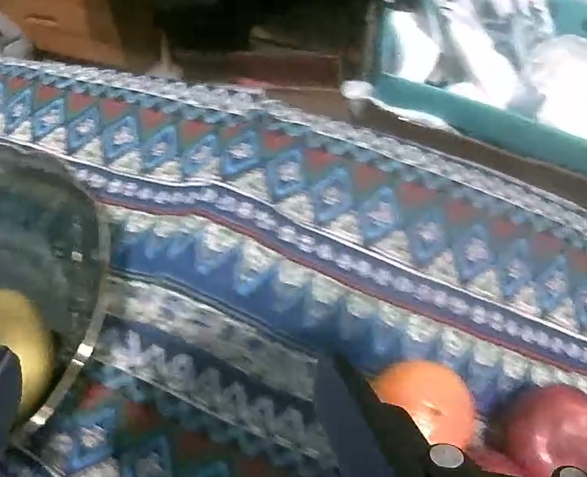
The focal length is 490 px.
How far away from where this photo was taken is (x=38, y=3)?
755 mm

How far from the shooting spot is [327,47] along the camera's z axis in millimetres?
761

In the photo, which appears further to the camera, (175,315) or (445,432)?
(175,315)

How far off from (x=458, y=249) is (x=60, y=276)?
0.885 ft

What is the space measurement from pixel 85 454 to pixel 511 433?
0.769 ft

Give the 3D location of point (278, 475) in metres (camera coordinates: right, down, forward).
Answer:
(-0.002, 0.131, 0.250)

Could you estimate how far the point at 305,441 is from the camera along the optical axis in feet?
0.864

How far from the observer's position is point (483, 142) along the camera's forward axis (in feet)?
1.491

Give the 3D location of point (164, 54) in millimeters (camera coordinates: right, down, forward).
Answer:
(-246, -370, 900)

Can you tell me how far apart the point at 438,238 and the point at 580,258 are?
121 millimetres

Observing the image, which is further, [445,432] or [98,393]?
[98,393]

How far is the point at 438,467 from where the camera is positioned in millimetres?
74

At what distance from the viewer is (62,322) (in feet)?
0.893

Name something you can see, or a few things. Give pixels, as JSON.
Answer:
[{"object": "clear glass plate", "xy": [29, 204]}]

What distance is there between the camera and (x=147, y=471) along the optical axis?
23.0 cm

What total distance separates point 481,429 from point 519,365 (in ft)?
0.171

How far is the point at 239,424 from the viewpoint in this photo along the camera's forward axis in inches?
10.17

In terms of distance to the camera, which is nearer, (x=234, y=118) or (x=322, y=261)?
(x=322, y=261)
